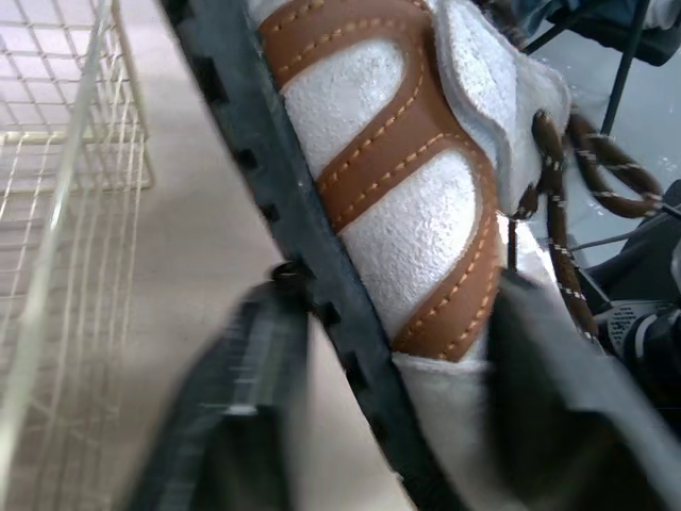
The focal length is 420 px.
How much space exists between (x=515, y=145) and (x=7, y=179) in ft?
0.809

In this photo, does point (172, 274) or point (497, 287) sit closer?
point (497, 287)

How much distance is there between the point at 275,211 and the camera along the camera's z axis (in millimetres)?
71

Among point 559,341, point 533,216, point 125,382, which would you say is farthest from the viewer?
point 125,382

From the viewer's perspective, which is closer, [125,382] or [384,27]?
[384,27]

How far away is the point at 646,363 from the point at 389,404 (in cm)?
26.3

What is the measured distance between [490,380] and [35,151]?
26.1 cm

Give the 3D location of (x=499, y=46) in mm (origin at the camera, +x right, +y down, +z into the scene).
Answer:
(29, -39, 78)

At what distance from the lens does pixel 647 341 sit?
255 millimetres

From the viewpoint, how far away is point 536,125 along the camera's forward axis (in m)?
0.089

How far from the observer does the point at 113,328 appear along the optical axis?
185mm

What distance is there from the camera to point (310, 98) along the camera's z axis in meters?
0.067

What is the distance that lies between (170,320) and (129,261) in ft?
0.131

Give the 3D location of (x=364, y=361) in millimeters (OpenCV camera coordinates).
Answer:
(4, 18, 70)

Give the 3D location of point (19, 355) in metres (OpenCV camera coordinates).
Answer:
(-0.059, 0.019, 0.075)

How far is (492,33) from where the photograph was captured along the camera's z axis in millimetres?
77

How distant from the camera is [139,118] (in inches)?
8.52

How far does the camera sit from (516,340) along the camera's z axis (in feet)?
0.211

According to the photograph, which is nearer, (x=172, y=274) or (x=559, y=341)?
(x=559, y=341)

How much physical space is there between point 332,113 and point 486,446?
0.197ft

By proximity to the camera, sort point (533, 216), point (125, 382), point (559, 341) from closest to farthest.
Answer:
1. point (559, 341)
2. point (533, 216)
3. point (125, 382)

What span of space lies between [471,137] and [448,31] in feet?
0.058

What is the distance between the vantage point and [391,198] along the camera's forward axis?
0.068m
